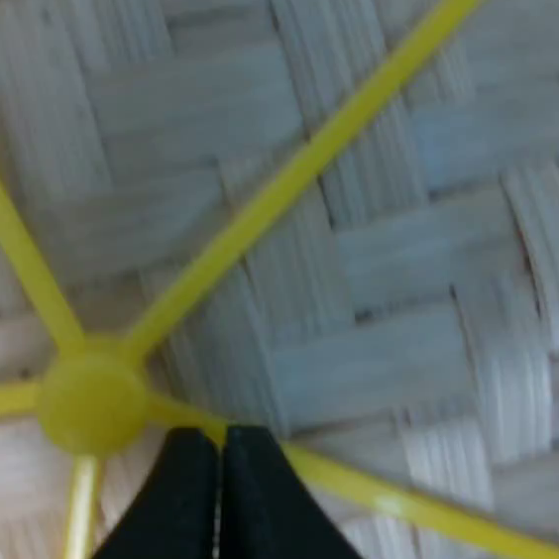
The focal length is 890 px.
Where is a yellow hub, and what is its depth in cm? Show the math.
Position in the image: (92, 393)
Edges: (54, 362), (132, 440)
Size in pixels = √((132 - 54)² + (440 - 362)²) = 110 px
Physical size ≈ 1.4 cm
Depth = focal length × physical size / size in pixels = 890 × 1.4 / 110 = 11.3 cm
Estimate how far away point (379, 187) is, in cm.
12.0
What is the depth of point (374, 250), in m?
0.121
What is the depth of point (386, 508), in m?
0.123
